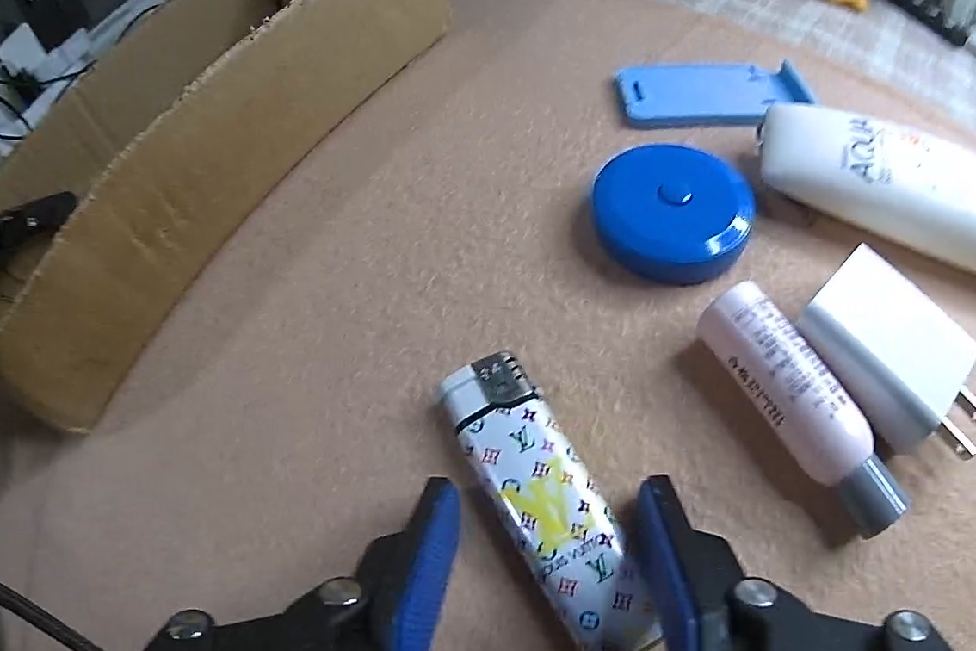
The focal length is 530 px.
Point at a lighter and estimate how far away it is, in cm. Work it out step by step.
Position in the image: (532, 473)
Endpoints: (510, 534), (596, 484)
Size in pixels = √((596 - 510)² + (534 - 484)²) = 99 px
True size ≈ 2.2 cm
Depth = focal length · true size / size in pixels = 530 · 2.2 / 99 = 11.8 cm
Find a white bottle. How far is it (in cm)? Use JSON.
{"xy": [929, 193], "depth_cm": 13.0}
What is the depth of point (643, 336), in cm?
14.5
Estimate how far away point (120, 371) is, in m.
0.152
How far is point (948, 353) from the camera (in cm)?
10.8
